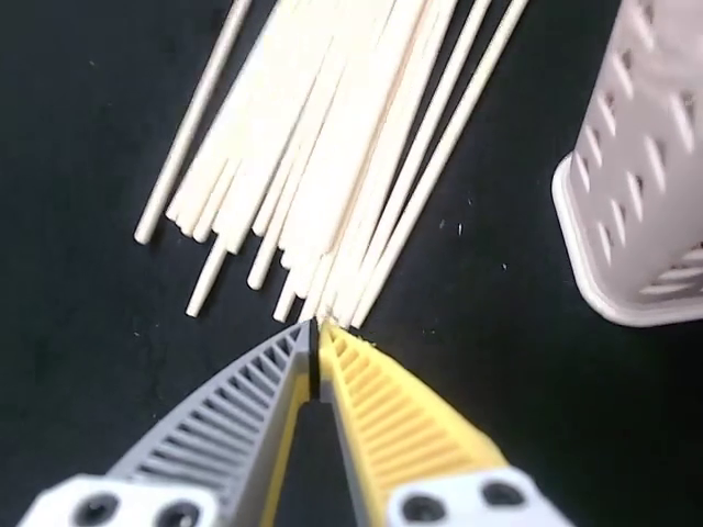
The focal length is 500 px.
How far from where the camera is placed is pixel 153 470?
8.1 cm

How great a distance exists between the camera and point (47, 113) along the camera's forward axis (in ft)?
0.920

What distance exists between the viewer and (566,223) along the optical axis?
0.626 feet

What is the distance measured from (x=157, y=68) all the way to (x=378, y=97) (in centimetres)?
12.8

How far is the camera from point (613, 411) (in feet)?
0.559

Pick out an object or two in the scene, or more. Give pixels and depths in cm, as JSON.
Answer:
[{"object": "chopsticks", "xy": [342, 144], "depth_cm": 22.6}]

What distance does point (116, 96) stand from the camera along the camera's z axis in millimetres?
274

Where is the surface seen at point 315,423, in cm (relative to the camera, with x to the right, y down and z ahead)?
(-0.9, 6.0, 18.1)

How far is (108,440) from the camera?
0.207 m

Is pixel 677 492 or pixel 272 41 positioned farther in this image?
pixel 272 41

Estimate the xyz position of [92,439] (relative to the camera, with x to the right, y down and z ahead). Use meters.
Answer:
(-0.102, 0.076, 0.208)

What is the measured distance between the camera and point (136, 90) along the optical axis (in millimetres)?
272

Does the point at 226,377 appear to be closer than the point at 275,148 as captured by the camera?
Yes

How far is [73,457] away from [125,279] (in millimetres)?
77

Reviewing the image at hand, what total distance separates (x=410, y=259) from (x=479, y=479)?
0.133m

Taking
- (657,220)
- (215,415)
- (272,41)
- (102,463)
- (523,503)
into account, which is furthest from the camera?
(272,41)

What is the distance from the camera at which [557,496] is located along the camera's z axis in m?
0.165

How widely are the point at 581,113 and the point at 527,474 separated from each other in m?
0.145
